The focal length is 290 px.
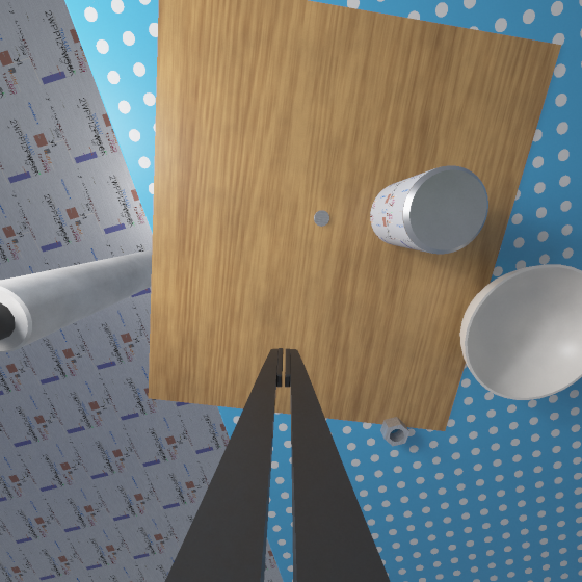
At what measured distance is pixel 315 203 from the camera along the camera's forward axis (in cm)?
34.9

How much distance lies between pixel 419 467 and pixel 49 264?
1.474 m

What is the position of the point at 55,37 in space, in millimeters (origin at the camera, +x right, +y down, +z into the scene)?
(-831, -894, 1018)

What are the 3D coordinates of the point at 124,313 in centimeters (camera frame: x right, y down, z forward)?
(-72.6, 9.7, 125.5)

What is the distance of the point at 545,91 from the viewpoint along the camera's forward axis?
0.324 meters

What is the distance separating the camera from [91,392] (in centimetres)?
134.2

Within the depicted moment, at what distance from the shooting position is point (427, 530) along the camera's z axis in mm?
470

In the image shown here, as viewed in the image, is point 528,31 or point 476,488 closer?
point 528,31

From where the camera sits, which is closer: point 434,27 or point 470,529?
point 434,27

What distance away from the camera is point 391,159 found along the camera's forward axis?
1.110 feet

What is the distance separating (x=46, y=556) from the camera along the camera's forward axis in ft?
5.143

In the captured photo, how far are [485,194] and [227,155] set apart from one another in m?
0.267

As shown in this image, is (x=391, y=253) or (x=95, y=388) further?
(x=95, y=388)

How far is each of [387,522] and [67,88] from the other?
62.70 inches

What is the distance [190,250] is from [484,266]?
374mm

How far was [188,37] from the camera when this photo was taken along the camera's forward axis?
0.308 metres

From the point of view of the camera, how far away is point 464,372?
15.94 inches
